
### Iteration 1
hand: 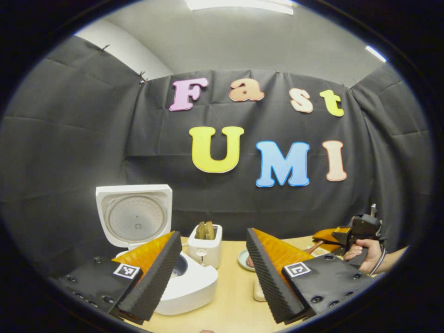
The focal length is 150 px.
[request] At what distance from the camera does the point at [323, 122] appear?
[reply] The z-distance from the camera to the point at [323, 122] is 34.0 inches.
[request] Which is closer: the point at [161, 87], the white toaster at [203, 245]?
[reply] Comparing the point at [161, 87] with the white toaster at [203, 245], the nearer to the camera is the white toaster at [203, 245].

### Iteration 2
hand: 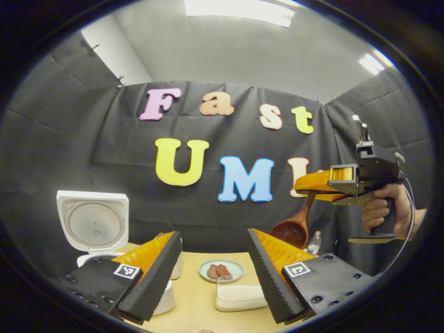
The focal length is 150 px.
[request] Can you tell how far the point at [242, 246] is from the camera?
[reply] The distance between the lens and the point at [242, 246] is 34.1 inches.
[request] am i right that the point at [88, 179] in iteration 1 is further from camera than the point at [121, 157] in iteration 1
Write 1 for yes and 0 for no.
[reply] 0
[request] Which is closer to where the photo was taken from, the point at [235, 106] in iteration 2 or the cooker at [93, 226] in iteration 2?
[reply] Of the point at [235, 106] in iteration 2 and the cooker at [93, 226] in iteration 2, the lower depth value goes to the cooker at [93, 226] in iteration 2.
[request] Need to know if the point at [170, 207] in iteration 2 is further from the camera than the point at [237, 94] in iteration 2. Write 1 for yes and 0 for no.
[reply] 0
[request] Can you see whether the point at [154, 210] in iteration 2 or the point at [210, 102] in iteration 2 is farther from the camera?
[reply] Comparing how far the point at [154, 210] in iteration 2 and the point at [210, 102] in iteration 2 are from the camera, the farther is the point at [210, 102] in iteration 2.
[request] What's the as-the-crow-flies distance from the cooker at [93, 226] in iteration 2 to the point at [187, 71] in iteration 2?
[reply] Measured in 3D, the distance from the cooker at [93, 226] in iteration 2 to the point at [187, 71] in iteration 2 is 112.2 inches.
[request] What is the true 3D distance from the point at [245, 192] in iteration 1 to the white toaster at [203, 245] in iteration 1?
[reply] The distance separating the point at [245, 192] in iteration 1 and the white toaster at [203, 245] in iteration 1 is roughly 19.2 inches.
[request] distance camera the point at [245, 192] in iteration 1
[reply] The point at [245, 192] in iteration 1 has a depth from the camera of 35.4 inches.
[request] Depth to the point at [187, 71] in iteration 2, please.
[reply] From the lens, the point at [187, 71] in iteration 2 is about 83.4 inches away.
